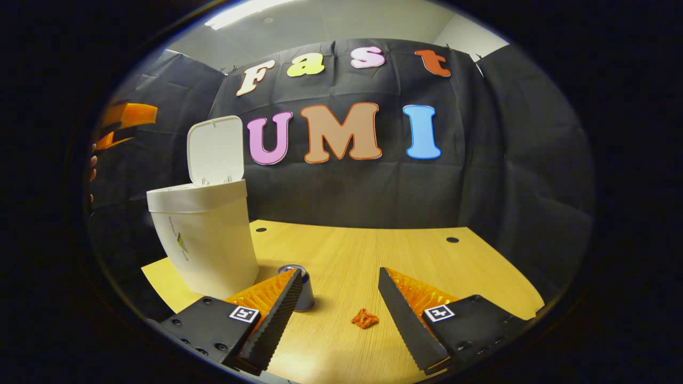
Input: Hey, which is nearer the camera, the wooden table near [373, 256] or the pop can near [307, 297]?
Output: pop can
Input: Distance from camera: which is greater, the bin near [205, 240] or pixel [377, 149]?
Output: pixel [377, 149]
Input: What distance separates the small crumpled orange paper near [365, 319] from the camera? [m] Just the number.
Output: 0.266
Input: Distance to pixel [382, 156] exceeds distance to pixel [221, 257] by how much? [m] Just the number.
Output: 0.445
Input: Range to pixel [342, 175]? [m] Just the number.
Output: 0.784
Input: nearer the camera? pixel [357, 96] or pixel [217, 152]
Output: pixel [217, 152]
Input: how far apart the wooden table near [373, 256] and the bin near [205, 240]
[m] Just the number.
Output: 0.468
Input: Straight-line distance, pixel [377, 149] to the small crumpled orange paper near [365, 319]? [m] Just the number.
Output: 0.716
